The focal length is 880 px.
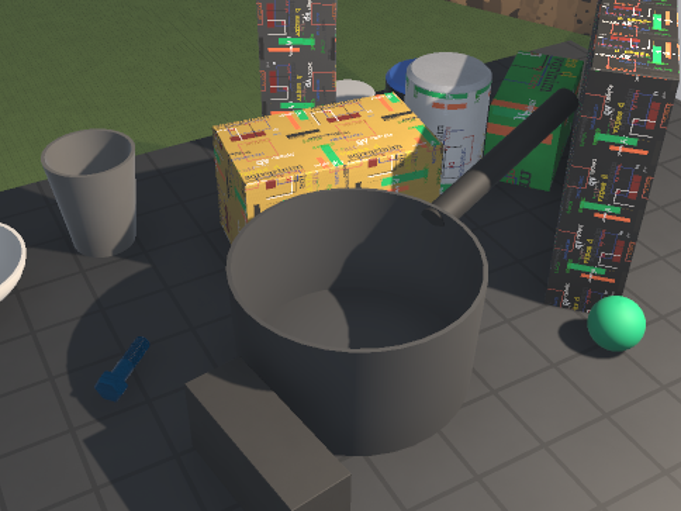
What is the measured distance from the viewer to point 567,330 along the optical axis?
661 mm

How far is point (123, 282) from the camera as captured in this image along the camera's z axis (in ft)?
2.292

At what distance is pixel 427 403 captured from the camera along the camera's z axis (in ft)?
1.811

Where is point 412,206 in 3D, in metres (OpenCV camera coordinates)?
(0.052, -0.035, 0.630)

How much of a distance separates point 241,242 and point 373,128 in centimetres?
16.9

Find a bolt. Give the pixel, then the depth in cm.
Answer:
(121, 370), 60.2 cm

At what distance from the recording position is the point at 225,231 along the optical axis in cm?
74.6

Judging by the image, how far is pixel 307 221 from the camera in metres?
0.643

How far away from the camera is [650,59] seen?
0.568 meters

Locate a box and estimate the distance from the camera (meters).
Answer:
(618, 120), 0.574 meters

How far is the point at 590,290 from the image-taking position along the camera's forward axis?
662 mm

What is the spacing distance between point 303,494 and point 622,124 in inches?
12.33

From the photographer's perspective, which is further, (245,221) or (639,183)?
(245,221)

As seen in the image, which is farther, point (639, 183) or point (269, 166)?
point (269, 166)

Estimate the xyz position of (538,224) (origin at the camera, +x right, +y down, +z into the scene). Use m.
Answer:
(0.172, -0.027, 0.765)

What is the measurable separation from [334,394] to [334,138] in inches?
9.26

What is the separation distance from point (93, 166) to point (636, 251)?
461 mm

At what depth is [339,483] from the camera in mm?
480

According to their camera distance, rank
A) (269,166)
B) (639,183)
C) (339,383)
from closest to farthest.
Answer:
(339,383), (639,183), (269,166)
